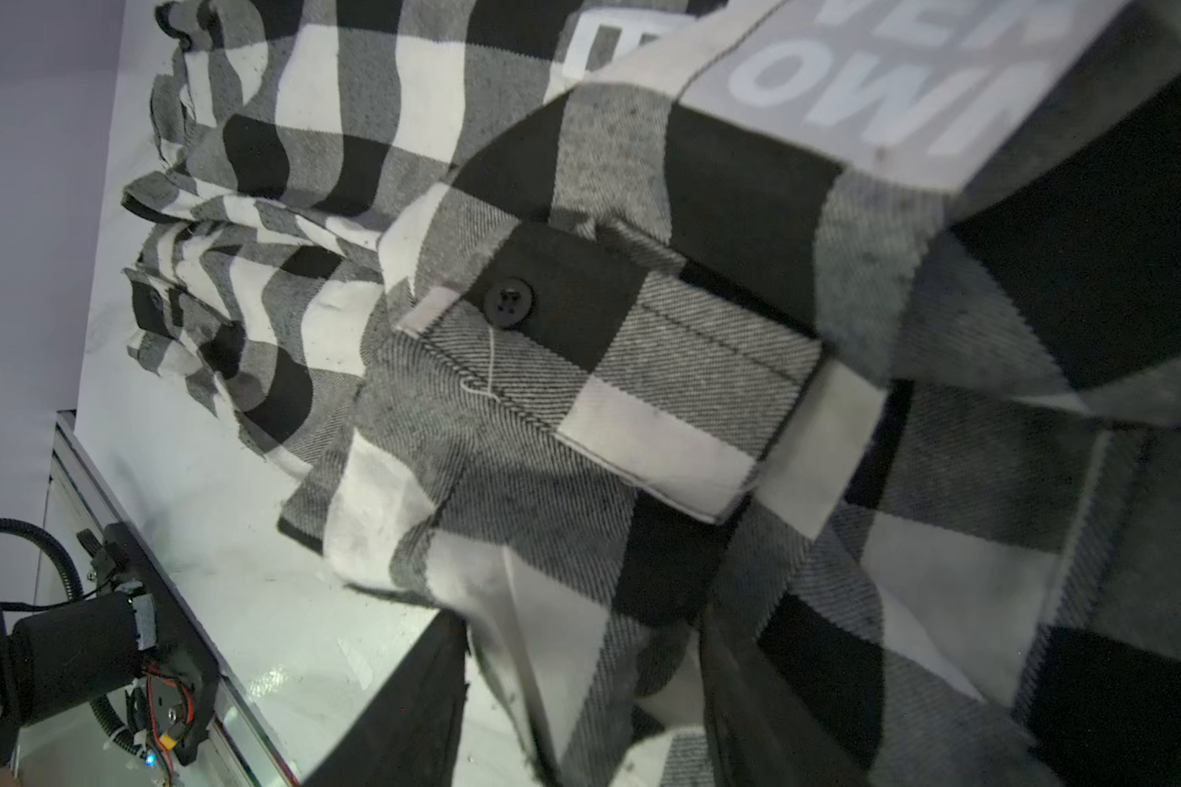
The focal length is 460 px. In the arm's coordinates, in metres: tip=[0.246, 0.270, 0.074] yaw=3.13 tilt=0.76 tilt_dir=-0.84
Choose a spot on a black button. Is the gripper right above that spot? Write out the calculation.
Black button: at (507, 303)
Going straight down, the gripper lands at: (572, 632)
Error right in the image ≈ -0.016 m
Error up in the image ≈ 0.066 m
Image right, in the arm's axes = (cos(yaw), sin(yaw)) = (cos(3.13), sin(3.13)) = (-1.000, 0.012)
Image up, in the arm's axes = (-sin(yaw), cos(yaw)) = (-0.012, -1.000)
Move = error right × image right + error up × image up = -0.016 × (-1.000, 0.012) + 0.066 × (-0.012, -1.000) = (0.015, -0.066) m
New position = tip + move = (0.246, 0.270) + (0.015, -0.066) = (0.261, 0.204) m
Distance to move = √(0.015² + (-0.066)²) = 0.068 m
Lined up (within 0.02 m)? 0.068 ≥ 0.02, so no
